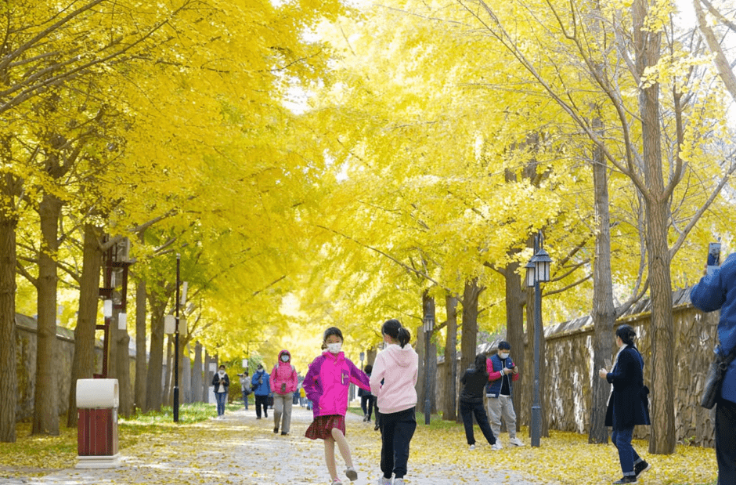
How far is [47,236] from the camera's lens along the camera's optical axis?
15914mm

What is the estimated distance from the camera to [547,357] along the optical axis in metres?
23.5

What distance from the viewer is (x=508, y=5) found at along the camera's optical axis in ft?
43.3

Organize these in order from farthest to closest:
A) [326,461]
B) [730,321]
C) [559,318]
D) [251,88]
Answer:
[559,318] > [251,88] > [326,461] > [730,321]

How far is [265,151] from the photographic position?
1582 cm

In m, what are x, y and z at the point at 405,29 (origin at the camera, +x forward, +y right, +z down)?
(14.27, 0.61, -3.48)

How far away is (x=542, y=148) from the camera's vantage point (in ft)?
49.7

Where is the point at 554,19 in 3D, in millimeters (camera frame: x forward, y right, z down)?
(12898, 2755, -3280)

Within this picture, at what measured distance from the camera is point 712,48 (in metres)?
9.70

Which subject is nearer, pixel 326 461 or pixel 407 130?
pixel 326 461

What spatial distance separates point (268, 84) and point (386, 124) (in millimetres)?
4641

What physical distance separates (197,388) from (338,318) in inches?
533

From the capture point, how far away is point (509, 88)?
13055 mm

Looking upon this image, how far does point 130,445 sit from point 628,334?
28.9 feet

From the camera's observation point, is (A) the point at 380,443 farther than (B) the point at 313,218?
No

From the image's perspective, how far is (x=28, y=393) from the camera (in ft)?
73.2

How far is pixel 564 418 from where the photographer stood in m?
21.7

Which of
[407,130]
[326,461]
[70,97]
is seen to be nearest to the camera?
[326,461]

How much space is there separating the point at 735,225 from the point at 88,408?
504 inches

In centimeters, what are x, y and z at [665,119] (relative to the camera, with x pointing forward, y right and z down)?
(1619, 552, -228)

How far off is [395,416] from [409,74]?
8.70 metres

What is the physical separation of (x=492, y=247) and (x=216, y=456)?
6.19 meters

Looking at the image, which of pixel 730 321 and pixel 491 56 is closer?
pixel 730 321
